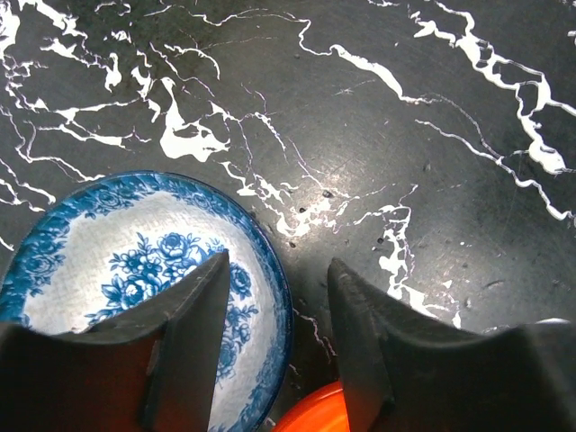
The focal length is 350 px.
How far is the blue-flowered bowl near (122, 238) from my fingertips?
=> Distance is 3.1 inches.
